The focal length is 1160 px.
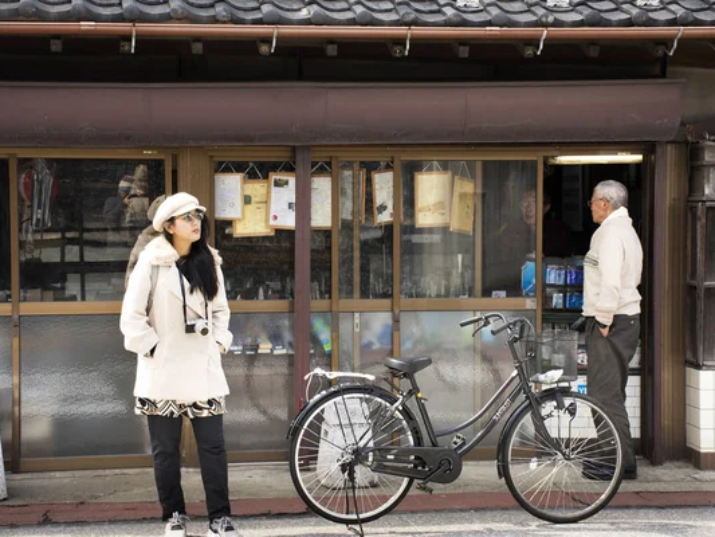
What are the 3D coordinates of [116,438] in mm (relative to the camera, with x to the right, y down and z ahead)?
(-1915, 1346, 9171)

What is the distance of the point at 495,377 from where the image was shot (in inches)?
378

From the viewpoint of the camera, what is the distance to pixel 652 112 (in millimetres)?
9047

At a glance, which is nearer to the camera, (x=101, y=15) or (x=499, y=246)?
(x=101, y=15)

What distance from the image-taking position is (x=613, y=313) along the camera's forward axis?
345 inches

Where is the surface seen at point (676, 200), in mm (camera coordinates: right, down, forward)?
(2575, -546, 9387)

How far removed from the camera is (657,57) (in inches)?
365

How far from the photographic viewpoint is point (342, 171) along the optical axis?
933 cm

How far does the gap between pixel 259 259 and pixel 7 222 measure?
198 cm

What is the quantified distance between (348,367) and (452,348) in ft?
2.87

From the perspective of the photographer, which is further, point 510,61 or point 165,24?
point 510,61

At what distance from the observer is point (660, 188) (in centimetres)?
924

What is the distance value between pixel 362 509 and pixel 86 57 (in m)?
3.99

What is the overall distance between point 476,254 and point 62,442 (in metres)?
3.66

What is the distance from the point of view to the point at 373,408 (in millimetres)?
7404

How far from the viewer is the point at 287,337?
9353 mm

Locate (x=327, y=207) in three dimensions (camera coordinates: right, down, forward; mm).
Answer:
(-238, -491, 9326)

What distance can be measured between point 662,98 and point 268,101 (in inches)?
120

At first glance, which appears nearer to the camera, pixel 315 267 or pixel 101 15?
pixel 101 15

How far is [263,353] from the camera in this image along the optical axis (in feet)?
30.7

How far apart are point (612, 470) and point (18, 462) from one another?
4510 millimetres
